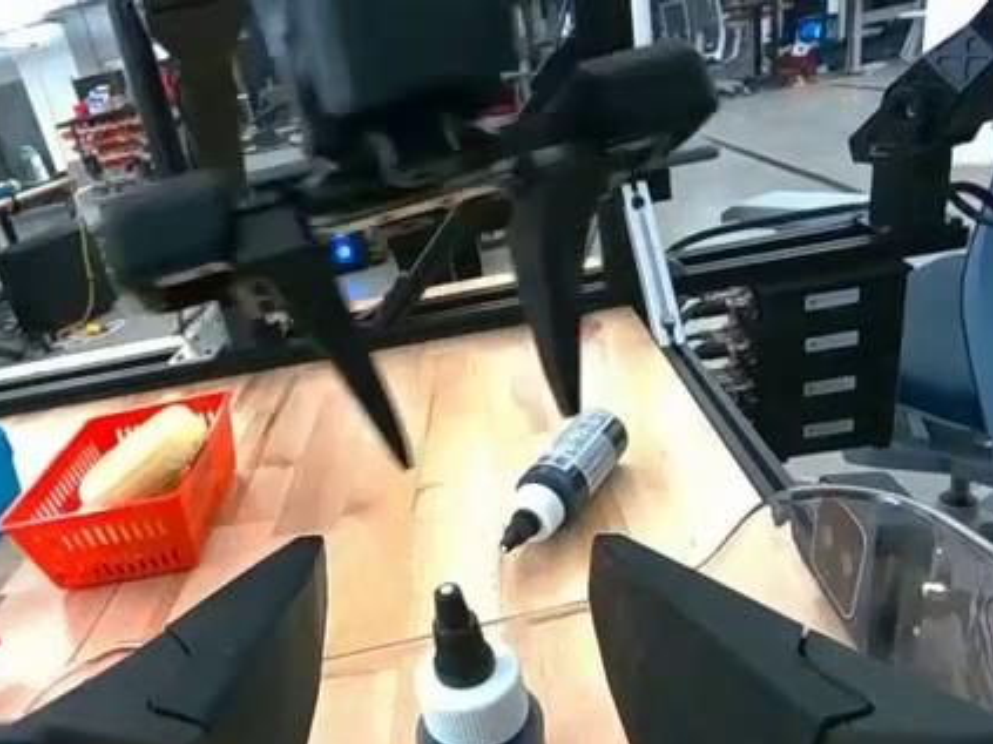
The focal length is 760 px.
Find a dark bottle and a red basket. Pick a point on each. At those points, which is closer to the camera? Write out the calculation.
Dark bottle: pixel (484, 717), depth ≈ 17.0 cm
Red basket: pixel (134, 540), depth ≈ 43.7 cm
Compare the depths: 17.0 < 43.7
Answer: dark bottle
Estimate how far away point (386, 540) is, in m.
0.435
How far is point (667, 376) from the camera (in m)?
0.544
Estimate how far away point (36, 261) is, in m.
4.345
